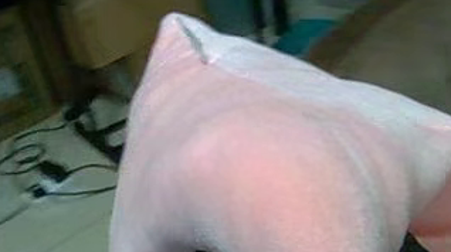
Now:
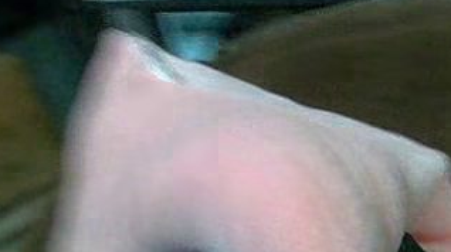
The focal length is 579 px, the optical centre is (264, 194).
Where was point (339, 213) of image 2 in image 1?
moved
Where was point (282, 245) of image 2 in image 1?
moved
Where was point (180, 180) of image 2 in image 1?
moved
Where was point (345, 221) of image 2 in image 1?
moved
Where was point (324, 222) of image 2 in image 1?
moved
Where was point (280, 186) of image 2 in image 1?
moved
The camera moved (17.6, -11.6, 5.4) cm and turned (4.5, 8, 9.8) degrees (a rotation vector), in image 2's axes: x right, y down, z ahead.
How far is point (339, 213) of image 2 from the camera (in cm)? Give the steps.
Same point in image 1: it moved, so can't triangulate
Estimated depth: about 6.5 cm
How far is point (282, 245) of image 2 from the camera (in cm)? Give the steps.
Same point in image 1: it moved, so can't triangulate
Estimated depth: about 6.3 cm
